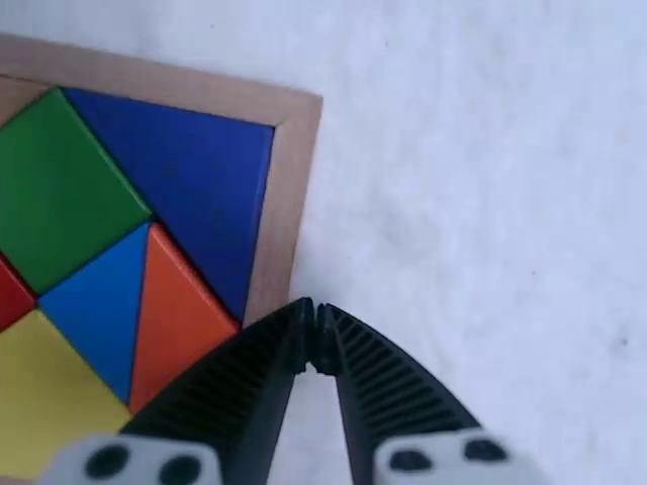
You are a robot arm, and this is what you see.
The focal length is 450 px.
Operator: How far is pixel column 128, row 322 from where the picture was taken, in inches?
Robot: Roughly 4.7in.
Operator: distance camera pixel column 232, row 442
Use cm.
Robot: It's roughly 7.8cm from the lens.
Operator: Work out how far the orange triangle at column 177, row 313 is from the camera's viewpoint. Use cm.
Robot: 11.9cm.
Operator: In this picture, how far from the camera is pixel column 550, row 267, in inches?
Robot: Estimated at 4.6in.
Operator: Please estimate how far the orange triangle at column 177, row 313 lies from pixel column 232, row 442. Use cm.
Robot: Somewhere around 4.9cm.
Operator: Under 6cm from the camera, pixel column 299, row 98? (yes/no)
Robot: no
